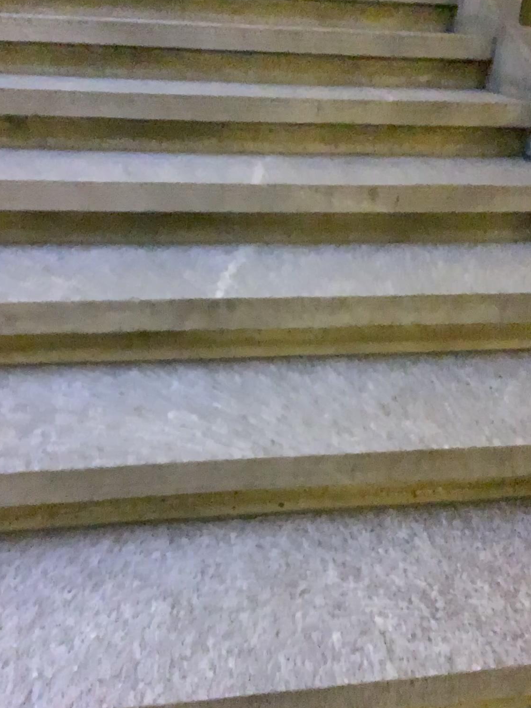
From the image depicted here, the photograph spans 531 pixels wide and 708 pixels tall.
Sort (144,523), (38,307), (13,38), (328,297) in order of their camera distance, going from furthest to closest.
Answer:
(13,38) → (328,297) → (38,307) → (144,523)

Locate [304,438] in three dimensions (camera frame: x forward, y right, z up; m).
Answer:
(1.30, 0.07, -0.14)

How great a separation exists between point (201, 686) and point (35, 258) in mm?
924

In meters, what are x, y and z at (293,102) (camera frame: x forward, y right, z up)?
(1.97, 0.07, 0.66)

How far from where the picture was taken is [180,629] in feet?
3.60

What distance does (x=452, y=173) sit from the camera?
6.40 ft

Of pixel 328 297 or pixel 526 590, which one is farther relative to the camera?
pixel 328 297

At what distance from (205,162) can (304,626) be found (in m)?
1.14

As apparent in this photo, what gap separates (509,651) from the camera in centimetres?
110

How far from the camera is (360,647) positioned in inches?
42.9

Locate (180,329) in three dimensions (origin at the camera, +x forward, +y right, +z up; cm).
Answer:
(152, -17, 5)

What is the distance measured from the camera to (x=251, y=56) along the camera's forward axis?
2330 mm

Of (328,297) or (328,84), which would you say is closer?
(328,297)

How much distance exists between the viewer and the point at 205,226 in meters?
1.78

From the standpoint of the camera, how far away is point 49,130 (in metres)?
1.97

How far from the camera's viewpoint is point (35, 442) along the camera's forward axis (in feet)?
4.06

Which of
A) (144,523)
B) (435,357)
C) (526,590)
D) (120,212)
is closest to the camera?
(526,590)

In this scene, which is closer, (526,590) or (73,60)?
(526,590)

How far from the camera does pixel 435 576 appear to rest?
123 centimetres

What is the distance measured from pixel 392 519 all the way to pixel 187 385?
448mm

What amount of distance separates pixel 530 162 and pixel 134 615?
1.60 m

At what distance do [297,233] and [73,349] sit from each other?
60 cm

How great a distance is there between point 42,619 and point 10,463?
0.79 feet
